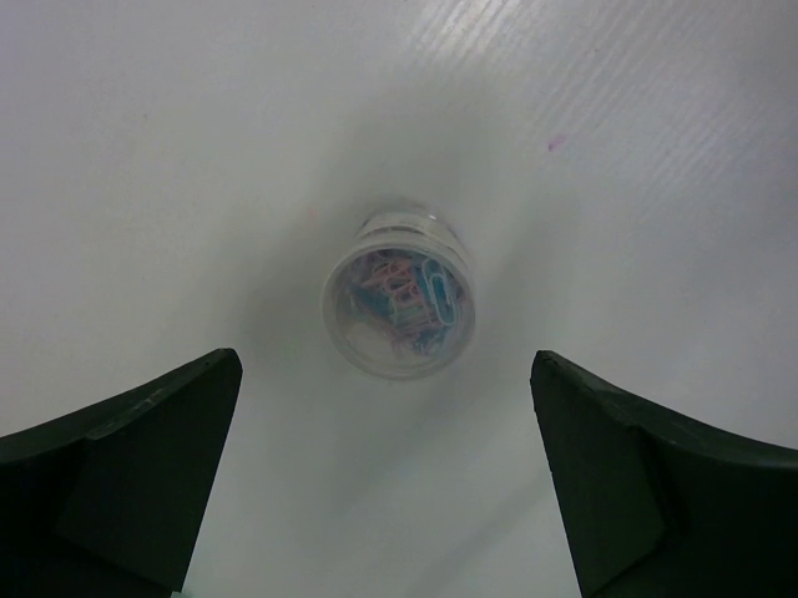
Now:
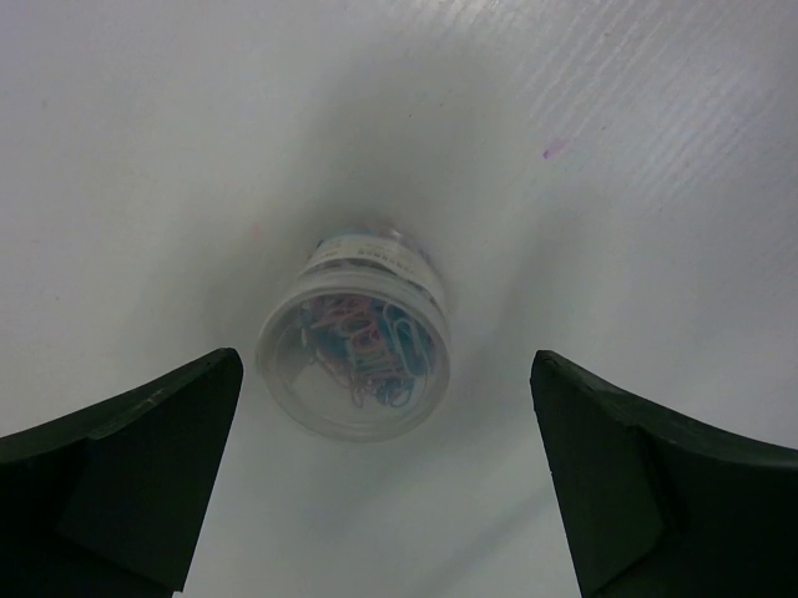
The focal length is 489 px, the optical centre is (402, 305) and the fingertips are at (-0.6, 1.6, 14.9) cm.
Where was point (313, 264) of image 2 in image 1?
[363, 234]
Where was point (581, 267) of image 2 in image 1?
[578, 246]
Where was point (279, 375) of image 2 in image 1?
[337, 328]
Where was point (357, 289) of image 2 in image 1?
[403, 245]
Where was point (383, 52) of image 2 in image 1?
[416, 70]
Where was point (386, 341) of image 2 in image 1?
[423, 295]
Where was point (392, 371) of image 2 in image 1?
[427, 323]
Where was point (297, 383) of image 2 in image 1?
[350, 334]
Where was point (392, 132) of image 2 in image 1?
[421, 133]
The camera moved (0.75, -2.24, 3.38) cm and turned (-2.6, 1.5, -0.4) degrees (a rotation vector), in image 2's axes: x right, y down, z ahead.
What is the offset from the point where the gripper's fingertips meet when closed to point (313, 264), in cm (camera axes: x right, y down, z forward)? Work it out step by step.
In image 1: (363, 234)
Lens distortion: small
Corrected for the turn = (363, 234) rotated by (2.6, -1.5, 0.4) degrees = (350, 211)
Parallax in y = 211 − 264 = -53 px
Pixels from centre = 211 − 305 = -94 px
Depth = (focal length × move down − pixels from centre × move ahead) ÷ parallax = (489 × (-2.24) − (-94) × 3.38) ÷ (-53) = (-1095.36 − (-317.72)) ÷ (-53) = -777.64 ÷ (-53) = 14.7 cm
Right of the camera = (x − centre x) × depth ÷ focal length = (313 − 402) × 14.7 ÷ 489 = -2.7 cm
Down from the camera = (y − centre y) × depth ÷ focal length = (264 − 305) × 14.7 ÷ 489 = -1.2 cm
From the fingertips = (right, down, depth) − fingertips = (-2.7, -1.2, 14.7) − (-0.6, 1.6, 14.9) = (-2.1, -2.8, -0.2) cm
Would the fingertips close on that exact spot? no
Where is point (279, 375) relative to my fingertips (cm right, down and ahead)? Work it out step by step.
In image 1: (337, 328)
Lens distortion: small
Corrected for the turn = (337, 328) rotated by (2.6, -1.5, 0.4) degrees = (324, 305)
Parallax in y = 305 − 375 = -70 px
Pixels from centre = 305 − 305 = 0 px
Depth = (focal length × move down − pixels from centre × move ahead) ÷ parallax = (489 × (-2.24) − 0 × 3.38) ÷ (-70) = (-1095.36 − 0) ÷ (-70) = -1095.36 ÷ (-70) = 15.6 cm
Right of the camera = (x − centre x) × depth ÷ focal length = (279 − 402) × 15.6 ÷ 489 = -3.9 cm
Down from the camera = (y − centre y) × depth ÷ focal length = (375 − 305) × 15.6 ÷ 489 = 2.2 cm
From the fingertips = (right, down, depth) − fingertips = (-3.9, 2.2, 15.6) − (-0.6, 1.6, 14.9) = (-3.3, 0.6, 0.7) cm
Would the fingertips close on that exact spot? maybe
